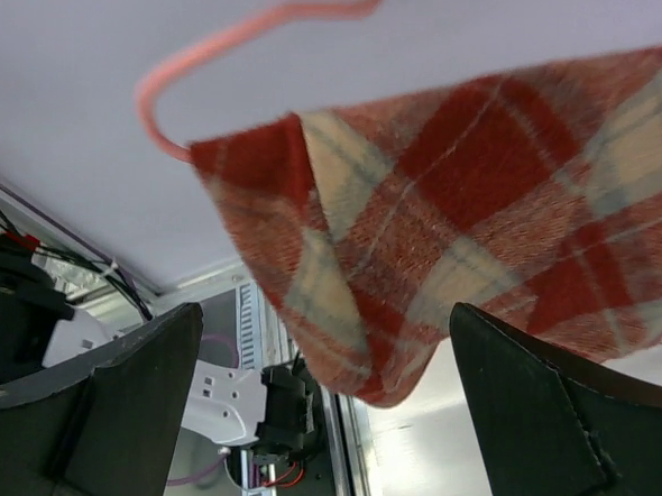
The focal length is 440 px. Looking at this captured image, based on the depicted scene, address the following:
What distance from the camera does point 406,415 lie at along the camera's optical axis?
1.664 ft

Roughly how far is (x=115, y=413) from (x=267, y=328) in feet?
1.84

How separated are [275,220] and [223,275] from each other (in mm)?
603

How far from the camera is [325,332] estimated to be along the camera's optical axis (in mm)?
171

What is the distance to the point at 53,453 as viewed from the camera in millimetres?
70

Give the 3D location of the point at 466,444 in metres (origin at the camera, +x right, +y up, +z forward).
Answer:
(0.146, -0.213, 0.468)

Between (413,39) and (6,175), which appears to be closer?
(413,39)

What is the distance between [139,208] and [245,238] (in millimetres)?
522

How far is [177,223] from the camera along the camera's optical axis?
25.68 inches

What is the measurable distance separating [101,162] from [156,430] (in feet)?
1.71

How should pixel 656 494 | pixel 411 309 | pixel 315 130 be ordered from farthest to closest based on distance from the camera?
pixel 411 309 → pixel 315 130 → pixel 656 494

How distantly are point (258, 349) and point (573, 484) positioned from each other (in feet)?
1.90

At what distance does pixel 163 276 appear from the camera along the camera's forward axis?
0.75 meters

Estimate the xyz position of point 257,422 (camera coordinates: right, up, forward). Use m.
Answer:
(-0.067, -0.159, 0.396)

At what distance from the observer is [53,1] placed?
402mm

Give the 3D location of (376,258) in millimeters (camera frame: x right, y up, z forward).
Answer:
(17, -4, 163)

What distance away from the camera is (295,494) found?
1.624 feet

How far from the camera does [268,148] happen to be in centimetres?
14.4

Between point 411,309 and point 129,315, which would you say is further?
point 129,315

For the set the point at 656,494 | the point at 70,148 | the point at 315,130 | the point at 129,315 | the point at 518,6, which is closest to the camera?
the point at 656,494

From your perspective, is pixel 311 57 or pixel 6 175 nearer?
pixel 311 57

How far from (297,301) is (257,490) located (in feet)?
1.48

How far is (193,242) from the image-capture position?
0.69 metres
